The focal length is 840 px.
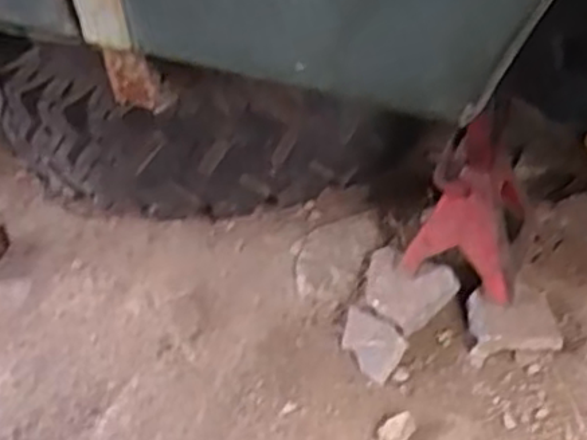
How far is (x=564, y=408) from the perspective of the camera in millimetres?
991

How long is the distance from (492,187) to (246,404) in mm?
416

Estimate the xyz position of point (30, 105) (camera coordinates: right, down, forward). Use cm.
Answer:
(-38.8, -17.1, 127.0)

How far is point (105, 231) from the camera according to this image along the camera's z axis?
4.503 ft

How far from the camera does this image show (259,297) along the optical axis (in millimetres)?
1229

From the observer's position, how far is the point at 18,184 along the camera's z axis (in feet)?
4.69

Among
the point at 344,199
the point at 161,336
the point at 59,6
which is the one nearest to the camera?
the point at 59,6

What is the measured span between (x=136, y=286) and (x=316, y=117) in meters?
0.36

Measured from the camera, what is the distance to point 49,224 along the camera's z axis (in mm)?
1409

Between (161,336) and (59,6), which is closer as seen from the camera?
(59,6)

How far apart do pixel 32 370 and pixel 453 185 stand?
23.74 inches

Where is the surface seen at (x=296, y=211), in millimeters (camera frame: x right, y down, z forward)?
(5, -14, 1308)

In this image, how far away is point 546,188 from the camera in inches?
51.48

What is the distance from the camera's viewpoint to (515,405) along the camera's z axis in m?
1.00

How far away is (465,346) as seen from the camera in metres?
1.08

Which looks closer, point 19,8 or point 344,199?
point 19,8

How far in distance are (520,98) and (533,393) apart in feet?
1.61

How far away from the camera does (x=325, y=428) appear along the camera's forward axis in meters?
1.01

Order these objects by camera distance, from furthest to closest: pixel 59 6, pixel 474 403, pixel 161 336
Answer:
pixel 161 336, pixel 474 403, pixel 59 6

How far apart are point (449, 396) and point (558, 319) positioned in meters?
0.18

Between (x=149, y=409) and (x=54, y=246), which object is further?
(x=54, y=246)

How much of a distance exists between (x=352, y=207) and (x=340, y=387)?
0.34 m

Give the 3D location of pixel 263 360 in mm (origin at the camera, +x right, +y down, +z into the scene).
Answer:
(-38, 186, 1129)
